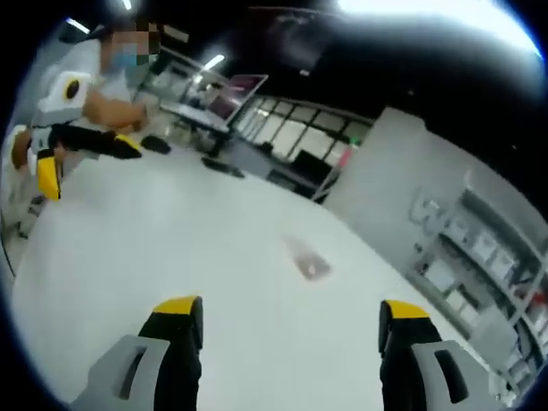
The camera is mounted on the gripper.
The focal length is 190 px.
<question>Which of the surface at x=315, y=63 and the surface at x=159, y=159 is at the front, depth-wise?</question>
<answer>surface at x=159, y=159</answer>
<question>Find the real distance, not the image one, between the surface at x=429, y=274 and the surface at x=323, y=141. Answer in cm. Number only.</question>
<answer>337</answer>
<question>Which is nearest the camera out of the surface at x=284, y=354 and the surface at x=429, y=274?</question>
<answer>surface at x=284, y=354</answer>
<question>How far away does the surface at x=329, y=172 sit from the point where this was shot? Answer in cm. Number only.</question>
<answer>287</answer>
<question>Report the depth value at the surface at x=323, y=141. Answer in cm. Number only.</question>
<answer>398</answer>
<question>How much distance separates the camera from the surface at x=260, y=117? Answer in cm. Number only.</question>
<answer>544</answer>
